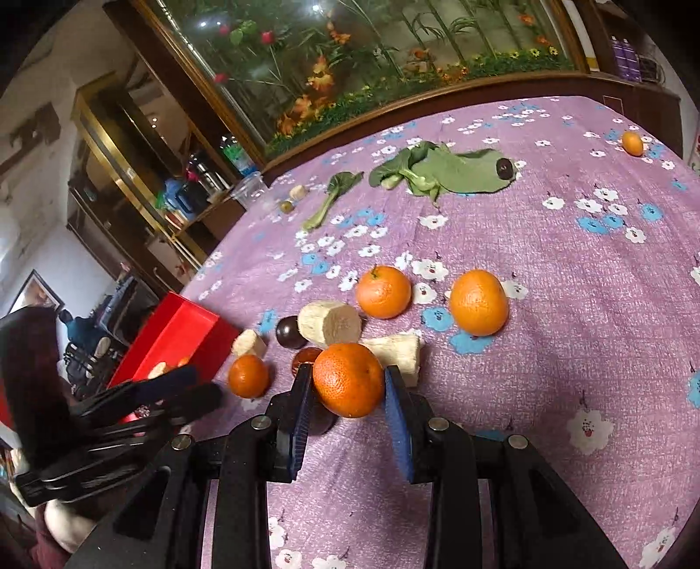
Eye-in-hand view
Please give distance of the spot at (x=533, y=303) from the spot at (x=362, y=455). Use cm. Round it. 13 centimeters
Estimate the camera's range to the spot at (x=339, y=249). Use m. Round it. 0.27 meters
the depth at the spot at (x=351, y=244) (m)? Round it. 0.27 meters
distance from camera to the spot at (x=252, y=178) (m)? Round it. 0.47 meters
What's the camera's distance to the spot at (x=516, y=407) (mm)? 104 millimeters
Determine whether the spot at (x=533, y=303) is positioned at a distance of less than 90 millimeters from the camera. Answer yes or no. No
